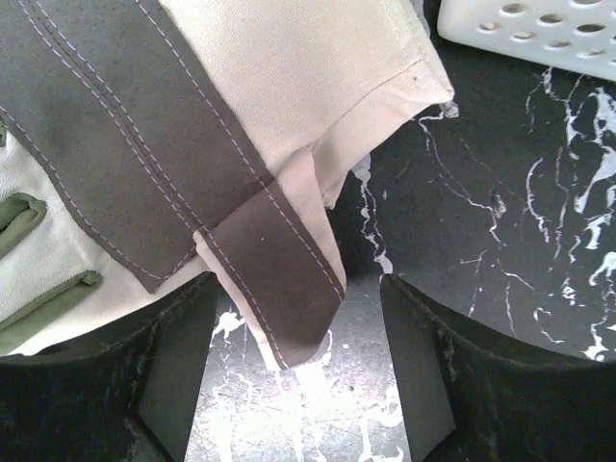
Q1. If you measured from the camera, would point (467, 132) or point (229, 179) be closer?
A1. Point (229, 179).

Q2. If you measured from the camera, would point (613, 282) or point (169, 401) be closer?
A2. Point (169, 401).

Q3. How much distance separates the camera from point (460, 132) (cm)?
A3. 17.4 centimetres.

